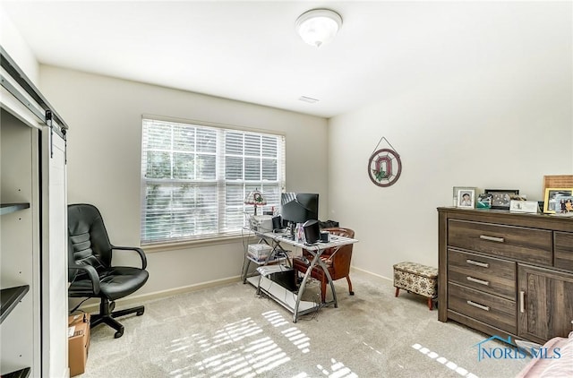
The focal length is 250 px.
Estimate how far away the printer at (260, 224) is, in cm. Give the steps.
Opposite edges: (249, 223), (272, 223)
Actual size ≈ 29.7 cm
Size in pixels = 272 - 249 = 23 px
Distance from the camera = focal length × actual size / size in pixels = 250 × 29.7 / 23 = 322.8 cm
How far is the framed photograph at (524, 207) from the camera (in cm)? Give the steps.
Opposite edges: (509, 206), (539, 207)
Actual size ≈ 24.8 cm
Size in pixels = √((539 - 509)² + (207 - 206)²) = 30 px
Distance from the camera = focal length × actual size / size in pixels = 250 × 24.8 / 30 = 206.7 cm
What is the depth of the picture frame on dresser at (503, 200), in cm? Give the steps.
Opposite edges: (484, 193), (519, 193)
Actual size ≈ 33.7 cm
Size in pixels = 519 - 484 = 35 px
Distance from the camera = focal length × actual size / size in pixels = 250 × 33.7 / 35 = 240.7 cm
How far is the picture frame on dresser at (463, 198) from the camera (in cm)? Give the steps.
Opposite edges: (453, 197), (475, 197)
Actual size ≈ 24.1 cm
Size in pixels = 475 - 453 = 22 px
Distance from the camera = focal length × actual size / size in pixels = 250 × 24.1 / 22 = 273.9 cm
